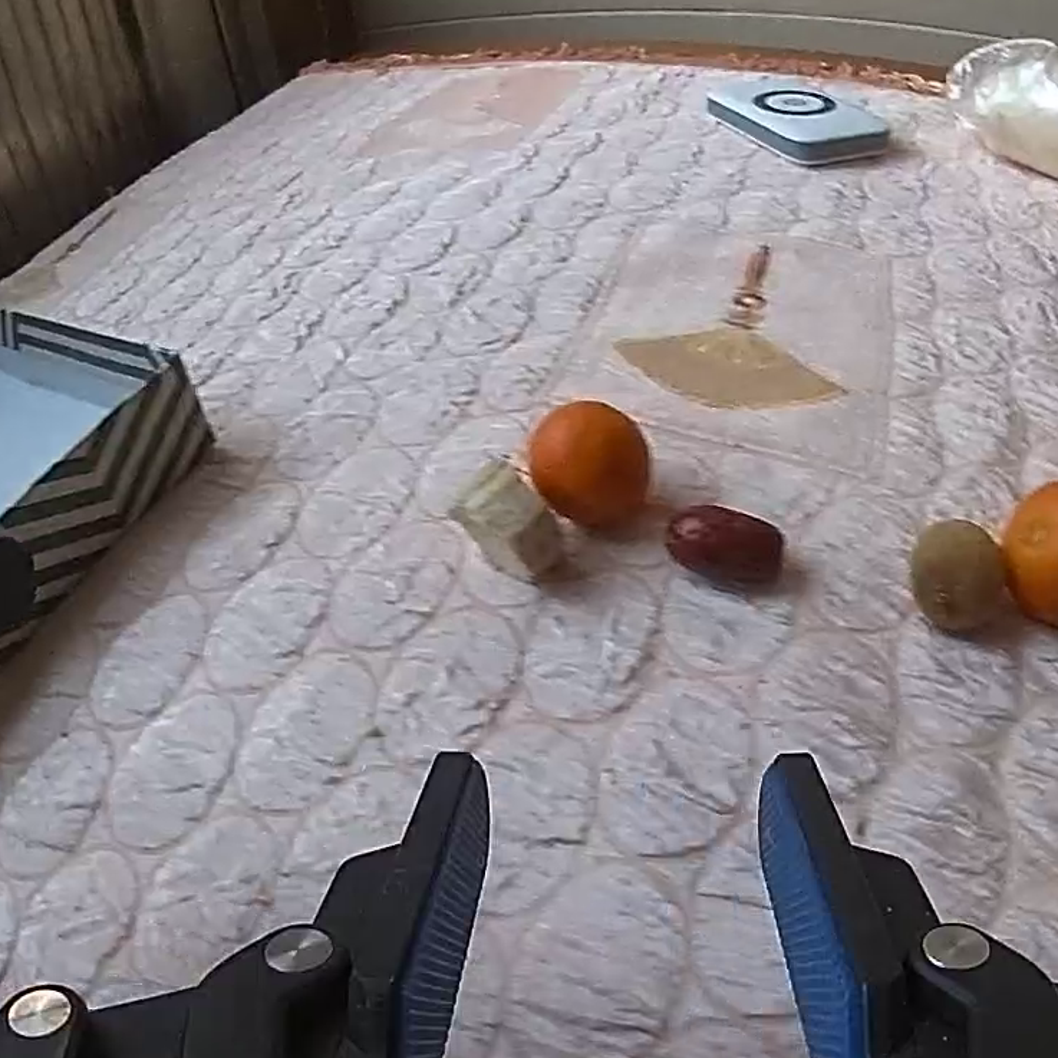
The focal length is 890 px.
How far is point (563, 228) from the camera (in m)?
0.351
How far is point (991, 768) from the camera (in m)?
0.175
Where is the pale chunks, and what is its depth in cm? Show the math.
Location: (513, 518)
Opposite edges: (473, 477), (552, 576)
Size in the image = √((552 − 473)² + (576 − 477)²) = 127 px
True size ≈ 3.1 cm
Distance = focal length × true size ÷ size in the image = 890 × 3.1 ÷ 127 = 21.7 cm
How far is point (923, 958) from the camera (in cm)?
7.6
